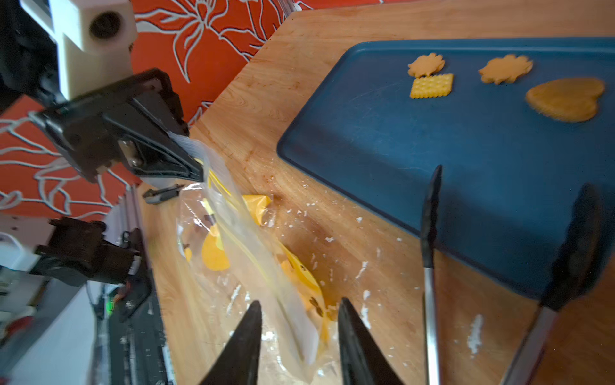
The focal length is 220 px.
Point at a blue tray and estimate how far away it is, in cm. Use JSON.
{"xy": [370, 139], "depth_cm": 31.4}
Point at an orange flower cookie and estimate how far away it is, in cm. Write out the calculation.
Location: (504, 68)
Opposite edges: (502, 57), (510, 83)
Size in pixels = sqrt((510 - 502)^2 + (83 - 57)^2) = 27 px
Real size ≈ 3.4 cm
Distance from the camera = focal length * real size / size in pixels = 220 * 3.4 / 27 = 27.7 cm
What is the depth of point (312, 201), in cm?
31.8
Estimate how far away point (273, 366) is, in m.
0.239
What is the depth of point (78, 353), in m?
0.408
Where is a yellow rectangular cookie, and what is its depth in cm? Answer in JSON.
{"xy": [430, 86], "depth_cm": 29.6}
